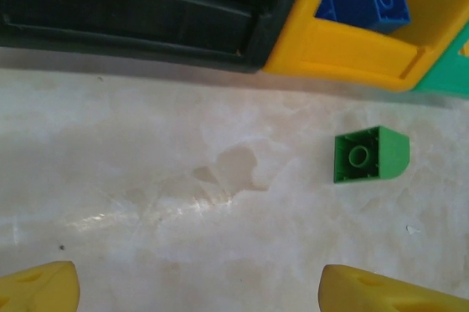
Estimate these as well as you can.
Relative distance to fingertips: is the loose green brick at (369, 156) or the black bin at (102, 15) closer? the black bin
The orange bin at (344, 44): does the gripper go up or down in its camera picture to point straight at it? up
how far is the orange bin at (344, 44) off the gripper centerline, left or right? 74 mm right
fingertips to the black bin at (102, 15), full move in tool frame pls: 35 mm left / 67 mm up / 58 mm forward
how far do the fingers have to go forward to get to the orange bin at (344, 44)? about 108 mm
